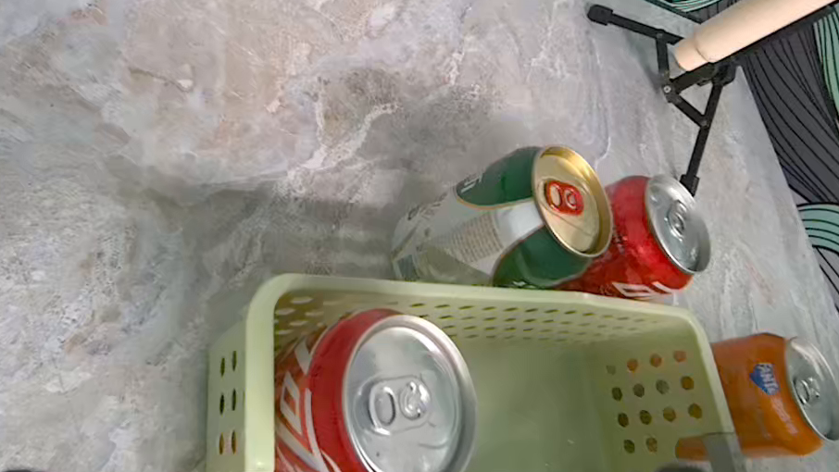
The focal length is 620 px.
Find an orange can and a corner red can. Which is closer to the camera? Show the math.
Orange can: at (782, 392), depth ≈ 34.5 cm
Corner red can: at (375, 403), depth ≈ 20.2 cm
Depths: 20.2 < 34.5
Closer to the camera: corner red can
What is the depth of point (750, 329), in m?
0.56
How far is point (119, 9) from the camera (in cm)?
34.0
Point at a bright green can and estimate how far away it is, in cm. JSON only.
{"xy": [518, 226], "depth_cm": 29.5}
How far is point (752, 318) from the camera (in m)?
0.57
